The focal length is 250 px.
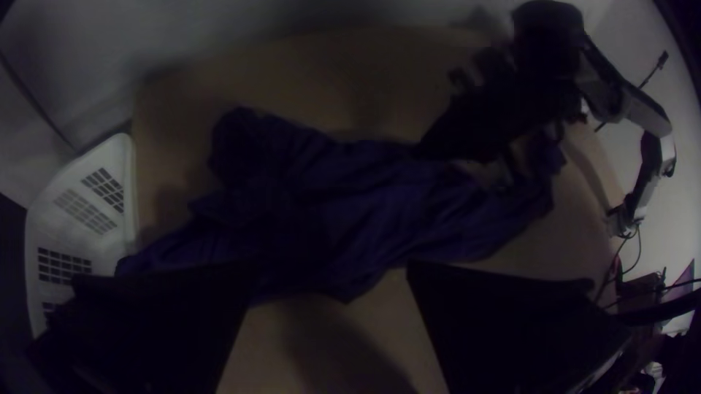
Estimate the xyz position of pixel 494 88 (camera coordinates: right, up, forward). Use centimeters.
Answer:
(15.2, 10.6, 18.3)

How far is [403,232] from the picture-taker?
0.262m

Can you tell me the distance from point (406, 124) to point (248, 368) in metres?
0.395

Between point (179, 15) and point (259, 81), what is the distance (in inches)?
11.73

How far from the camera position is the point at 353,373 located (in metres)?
0.233

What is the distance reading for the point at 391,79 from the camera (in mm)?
402

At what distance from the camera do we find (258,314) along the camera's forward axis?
251 mm

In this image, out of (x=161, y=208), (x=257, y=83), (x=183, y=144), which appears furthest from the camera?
(x=257, y=83)

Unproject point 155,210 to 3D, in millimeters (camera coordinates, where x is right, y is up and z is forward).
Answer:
(-242, -12, 283)

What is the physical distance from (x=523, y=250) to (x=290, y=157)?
1.190 ft

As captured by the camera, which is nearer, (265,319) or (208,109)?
(265,319)

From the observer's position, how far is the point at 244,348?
235 mm

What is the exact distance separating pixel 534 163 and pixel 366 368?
0.424 metres

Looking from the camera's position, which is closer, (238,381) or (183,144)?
(238,381)

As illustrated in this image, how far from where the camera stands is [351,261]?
0.794 ft

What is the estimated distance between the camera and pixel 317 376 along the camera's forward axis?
230 millimetres

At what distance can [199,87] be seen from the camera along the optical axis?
0.369 metres

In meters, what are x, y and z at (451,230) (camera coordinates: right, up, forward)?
(0.138, -0.033, 0.268)

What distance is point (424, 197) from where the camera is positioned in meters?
0.280

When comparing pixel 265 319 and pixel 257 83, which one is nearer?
pixel 265 319

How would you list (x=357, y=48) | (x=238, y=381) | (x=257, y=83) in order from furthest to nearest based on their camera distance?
(x=357, y=48)
(x=257, y=83)
(x=238, y=381)

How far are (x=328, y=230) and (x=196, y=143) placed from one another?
242mm

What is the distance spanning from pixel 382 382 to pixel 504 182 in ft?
1.080
